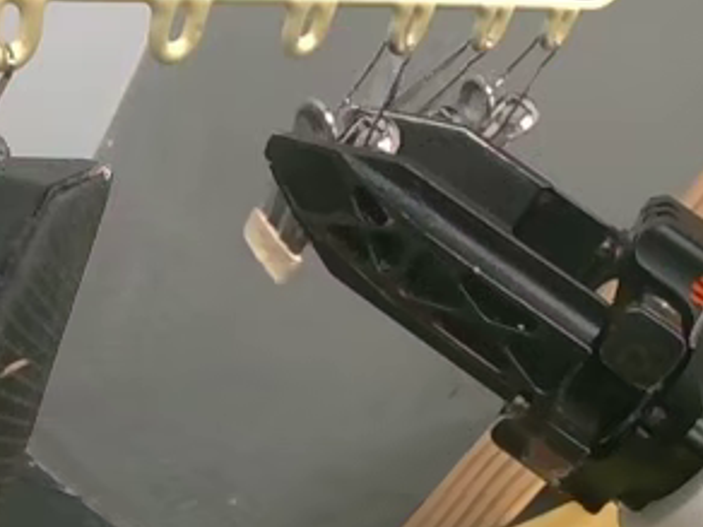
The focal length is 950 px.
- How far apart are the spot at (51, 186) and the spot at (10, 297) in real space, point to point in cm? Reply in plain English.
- Straight-line distance, the spot at (51, 186) to the spot at (10, 297): 1.6 centimeters.
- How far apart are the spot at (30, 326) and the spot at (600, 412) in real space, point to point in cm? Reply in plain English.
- Straight-line distance, the spot at (30, 326) to the spot at (600, 412): 11.5 centimeters.
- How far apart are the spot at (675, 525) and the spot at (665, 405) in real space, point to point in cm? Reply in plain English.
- Straight-line distance, the spot at (675, 525) to the spot at (665, 405): 2.8 centimeters.
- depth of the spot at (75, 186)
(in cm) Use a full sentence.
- The distance between the lens and the spot at (75, 186) is 8.7 centimeters.
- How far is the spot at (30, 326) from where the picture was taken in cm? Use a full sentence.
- The camera is separated from the spot at (30, 326) by 7.6 centimeters.
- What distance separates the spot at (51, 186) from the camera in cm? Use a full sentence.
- From where the picture was taken, the spot at (51, 186) is about 8.4 centimeters away.
